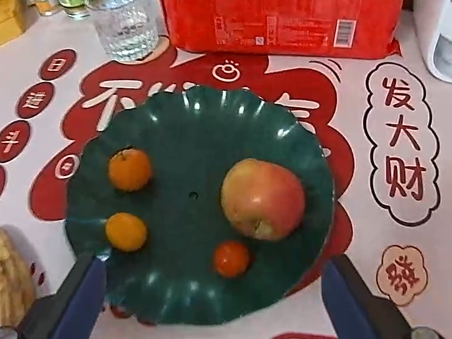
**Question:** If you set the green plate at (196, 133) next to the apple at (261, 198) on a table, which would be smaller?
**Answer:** The apple

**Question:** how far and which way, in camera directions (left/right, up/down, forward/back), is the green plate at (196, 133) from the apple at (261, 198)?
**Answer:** Left 5.3 cm, then up 5.5 cm, then forward 10.5 cm

